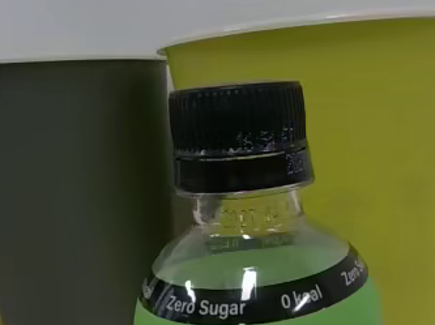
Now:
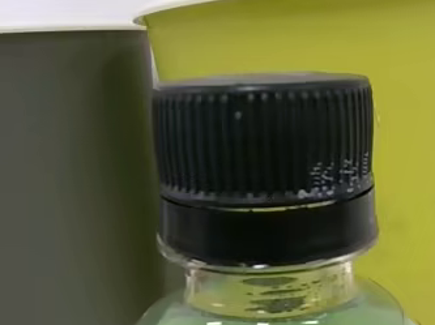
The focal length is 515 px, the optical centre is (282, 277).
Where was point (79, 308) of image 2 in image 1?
[103, 289]
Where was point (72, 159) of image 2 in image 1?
[102, 162]
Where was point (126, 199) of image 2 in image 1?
[144, 198]
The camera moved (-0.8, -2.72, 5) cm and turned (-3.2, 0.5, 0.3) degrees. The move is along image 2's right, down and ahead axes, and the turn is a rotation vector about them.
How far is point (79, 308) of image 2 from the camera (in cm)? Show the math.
Same point in image 1: (103, 289)
Lens distortion: small
With the camera's turn undone = (103, 289) rotated by (3.2, -0.5, -0.3) degrees = (98, 261)
Shift in y = 261 - 308 = -47 px
Pixels from centre = 261 - 277 = -16 px
Depth = (focal length · move down - pixels from centre · move ahead) / shift = (515 · (-2.72) - (-16) · 5) / (-47) = (-1400.8 - (-80)) / (-47) = -1320.8 / (-47) = 28.1 cm
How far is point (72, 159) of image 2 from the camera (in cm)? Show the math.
Same point in image 1: (102, 162)
Lens distortion: small
With the camera's turn undone = (102, 162) rotated by (3.2, -0.5, -0.3) degrees = (94, 132)
Shift in y = 132 - 159 = -27 px
Pixels from centre = 132 - 277 = -145 px
Depth = (focal length · move down - pixels from centre · move ahead) / shift = (515 · (-2.72) - (-145) · 5) / (-27) = (-1400.8 - (-725)) / (-27) = -675.8 / (-27) = 25.0 cm
